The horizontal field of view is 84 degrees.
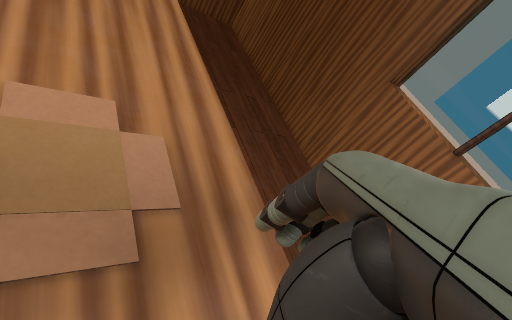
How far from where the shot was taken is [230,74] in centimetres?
261.2

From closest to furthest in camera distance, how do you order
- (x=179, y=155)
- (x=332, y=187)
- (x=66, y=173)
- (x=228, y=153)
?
(x=332, y=187) → (x=66, y=173) → (x=179, y=155) → (x=228, y=153)

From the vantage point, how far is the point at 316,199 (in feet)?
0.54

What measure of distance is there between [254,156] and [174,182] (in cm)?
169.9

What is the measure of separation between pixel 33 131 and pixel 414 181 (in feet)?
1.01

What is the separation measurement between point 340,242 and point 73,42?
1.404 ft

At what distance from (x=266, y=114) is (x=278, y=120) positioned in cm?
13.0

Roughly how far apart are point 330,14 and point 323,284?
8.529ft

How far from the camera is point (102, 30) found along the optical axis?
425 millimetres

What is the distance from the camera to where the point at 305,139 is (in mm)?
2419

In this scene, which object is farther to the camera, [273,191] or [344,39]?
[344,39]

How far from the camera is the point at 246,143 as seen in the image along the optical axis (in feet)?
6.76

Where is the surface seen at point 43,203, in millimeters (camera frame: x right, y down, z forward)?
(-170, 35, 230)

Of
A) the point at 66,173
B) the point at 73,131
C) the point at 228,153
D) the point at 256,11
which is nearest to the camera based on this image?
the point at 66,173

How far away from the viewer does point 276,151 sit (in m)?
2.22

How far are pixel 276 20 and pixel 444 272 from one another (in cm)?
308.6

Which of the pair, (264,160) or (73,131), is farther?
(264,160)

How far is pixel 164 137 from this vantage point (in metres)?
0.36

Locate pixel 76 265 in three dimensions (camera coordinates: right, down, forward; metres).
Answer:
(-0.135, 0.080, 0.216)

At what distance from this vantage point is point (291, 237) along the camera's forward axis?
0.773 ft

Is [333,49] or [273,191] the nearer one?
[273,191]

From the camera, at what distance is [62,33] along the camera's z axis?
373 mm

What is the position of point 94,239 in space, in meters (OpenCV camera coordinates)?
(-0.132, 0.065, 0.235)
